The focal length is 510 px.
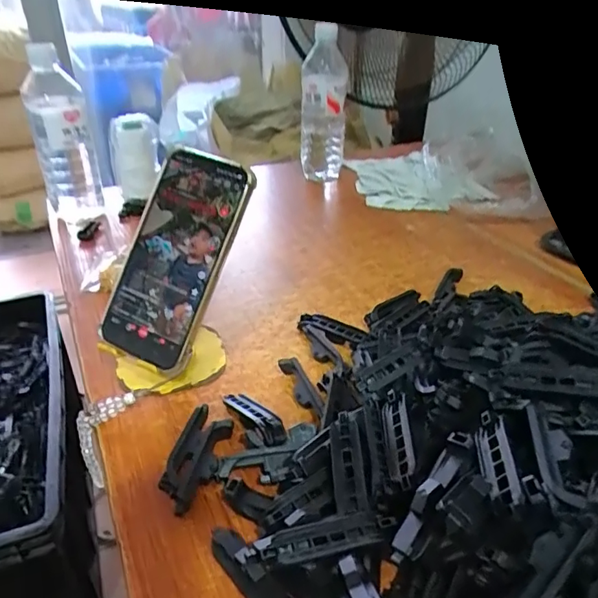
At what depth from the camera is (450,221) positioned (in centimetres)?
71.3

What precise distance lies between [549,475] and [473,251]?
1.416 feet

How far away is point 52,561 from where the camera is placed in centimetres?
79.9

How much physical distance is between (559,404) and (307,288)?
30.6 centimetres

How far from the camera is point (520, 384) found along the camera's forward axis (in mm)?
297

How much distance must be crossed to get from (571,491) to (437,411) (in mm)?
102

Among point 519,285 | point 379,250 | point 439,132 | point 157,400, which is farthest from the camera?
point 439,132

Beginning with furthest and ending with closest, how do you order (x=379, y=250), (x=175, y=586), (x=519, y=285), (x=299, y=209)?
(x=299, y=209)
(x=379, y=250)
(x=519, y=285)
(x=175, y=586)

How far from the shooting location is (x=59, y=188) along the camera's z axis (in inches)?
26.92

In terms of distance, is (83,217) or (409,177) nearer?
(83,217)

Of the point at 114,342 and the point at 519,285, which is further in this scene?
the point at 519,285

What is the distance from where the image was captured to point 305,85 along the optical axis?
799 mm

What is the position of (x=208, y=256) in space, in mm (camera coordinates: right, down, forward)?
(-68, -32, 383)

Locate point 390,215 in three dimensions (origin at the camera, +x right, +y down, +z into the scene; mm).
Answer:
(134, -123, 744)

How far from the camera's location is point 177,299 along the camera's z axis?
15.49 inches

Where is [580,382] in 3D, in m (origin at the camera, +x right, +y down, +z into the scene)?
(0.161, 0.047, 0.289)

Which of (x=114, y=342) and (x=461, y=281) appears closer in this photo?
(x=114, y=342)

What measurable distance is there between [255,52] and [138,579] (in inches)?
77.52

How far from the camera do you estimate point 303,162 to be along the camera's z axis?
33.93 inches

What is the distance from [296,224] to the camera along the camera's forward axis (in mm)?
704

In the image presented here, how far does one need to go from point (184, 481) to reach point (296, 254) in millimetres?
352

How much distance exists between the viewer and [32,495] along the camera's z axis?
2.341 ft

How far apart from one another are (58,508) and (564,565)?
630 mm
